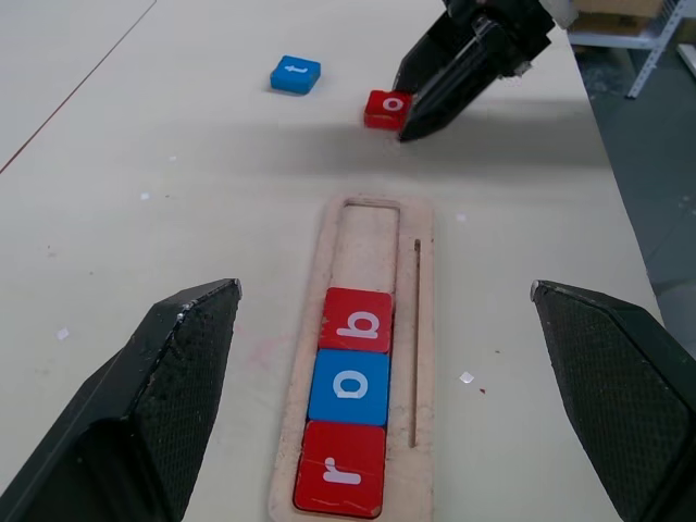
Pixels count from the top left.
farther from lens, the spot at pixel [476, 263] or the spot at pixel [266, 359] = spot at pixel [476, 263]
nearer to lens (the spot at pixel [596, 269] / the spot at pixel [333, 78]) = spot at pixel [596, 269]
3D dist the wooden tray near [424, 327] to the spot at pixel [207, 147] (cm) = 17.3
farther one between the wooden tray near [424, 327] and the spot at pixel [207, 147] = spot at pixel [207, 147]
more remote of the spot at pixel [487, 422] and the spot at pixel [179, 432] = spot at pixel [487, 422]
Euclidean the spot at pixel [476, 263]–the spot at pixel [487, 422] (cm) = 7.9
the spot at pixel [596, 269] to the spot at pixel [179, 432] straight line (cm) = 21.5
